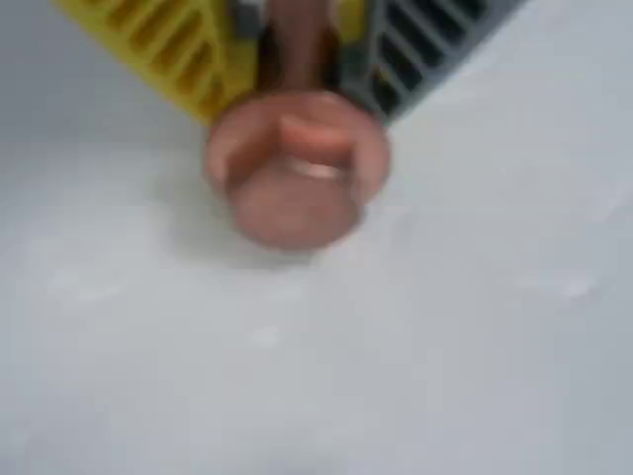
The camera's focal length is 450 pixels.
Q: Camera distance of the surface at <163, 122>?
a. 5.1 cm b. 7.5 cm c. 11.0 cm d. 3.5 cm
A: c. 11.0 cm
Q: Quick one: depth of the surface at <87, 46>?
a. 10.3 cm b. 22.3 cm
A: a. 10.3 cm
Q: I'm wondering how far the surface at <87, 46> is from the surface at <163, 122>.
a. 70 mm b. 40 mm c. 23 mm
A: c. 23 mm
